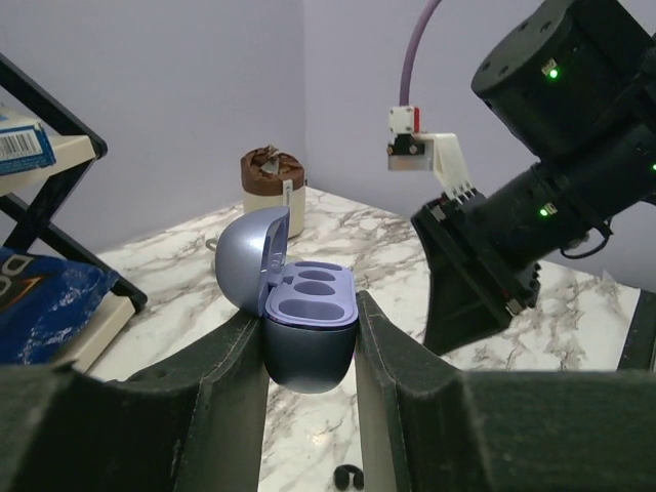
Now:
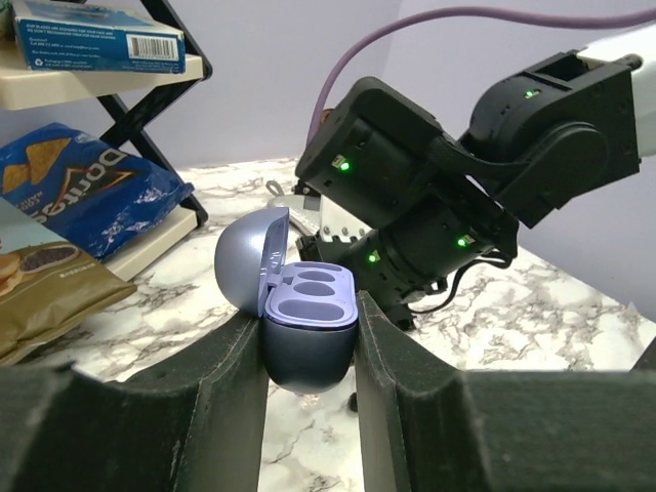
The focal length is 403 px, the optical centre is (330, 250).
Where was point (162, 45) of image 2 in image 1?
[17, 141]
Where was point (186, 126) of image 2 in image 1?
[108, 203]
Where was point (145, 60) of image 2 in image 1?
[1, 163]
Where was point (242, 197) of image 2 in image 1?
[184, 263]
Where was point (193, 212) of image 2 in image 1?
[126, 299]
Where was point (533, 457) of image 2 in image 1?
on the gripper
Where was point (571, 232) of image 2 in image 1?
hidden
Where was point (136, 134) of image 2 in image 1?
[44, 230]
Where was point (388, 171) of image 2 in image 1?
moved
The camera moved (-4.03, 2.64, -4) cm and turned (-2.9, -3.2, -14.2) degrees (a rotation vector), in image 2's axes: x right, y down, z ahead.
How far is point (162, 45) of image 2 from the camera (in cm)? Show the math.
Match in image 1: (17, 141)
Lens distortion: small
Corrected for the turn = (17, 141) rotated by (2.9, 3.2, 14.2) degrees = (83, 54)
Parallax in x = 83 - 162 = -79 px
Pixels from centre = 83 - 330 = -247 px
Depth = (focal length × move right - pixels from centre × move ahead) / parallax = (403 × (-4.03) - (-247) × (-4)) / (-79) = (-1624.09 - 988) / (-79) = -2612.09 / (-79) = 33.1 cm
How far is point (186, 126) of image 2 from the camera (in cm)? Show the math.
Match in image 1: (108, 203)
Lens distortion: small
Corrected for the turn = (108, 203) rotated by (2.9, 3.2, 14.2) degrees = (154, 134)
Parallax in x = 154 - 186 = -32 px
Pixels from centre = 154 - 330 = -176 px
Depth = (focal length × move right - pixels from centre × move ahead) / parallax = (403 × (-4.03) - (-176) × (-4)) / (-32) = (-1624.09 - 704) / (-32) = -2328.09 / (-32) = 72.8 cm
